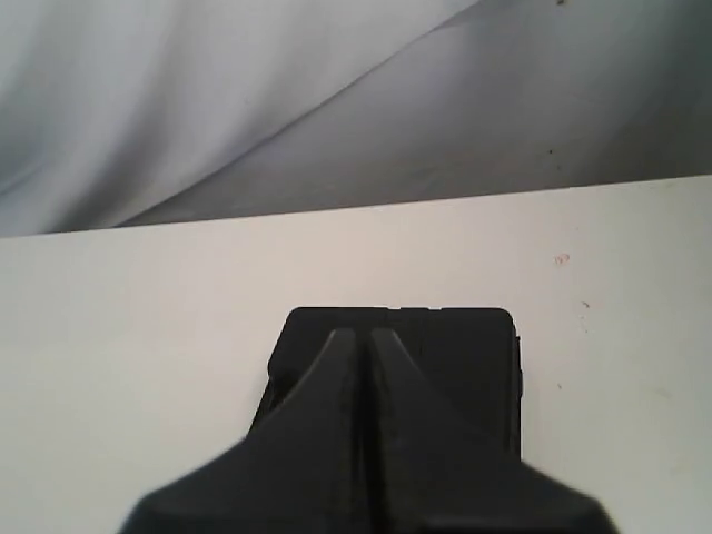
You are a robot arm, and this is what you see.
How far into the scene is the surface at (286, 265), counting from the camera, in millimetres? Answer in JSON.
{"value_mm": 686}

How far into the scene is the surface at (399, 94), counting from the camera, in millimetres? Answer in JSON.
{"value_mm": 912}

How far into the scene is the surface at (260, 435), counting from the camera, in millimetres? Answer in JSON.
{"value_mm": 74}

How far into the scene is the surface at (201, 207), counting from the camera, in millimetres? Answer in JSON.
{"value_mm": 1140}

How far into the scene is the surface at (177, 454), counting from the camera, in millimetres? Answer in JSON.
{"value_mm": 505}

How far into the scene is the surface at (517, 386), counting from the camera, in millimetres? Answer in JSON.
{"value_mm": 442}

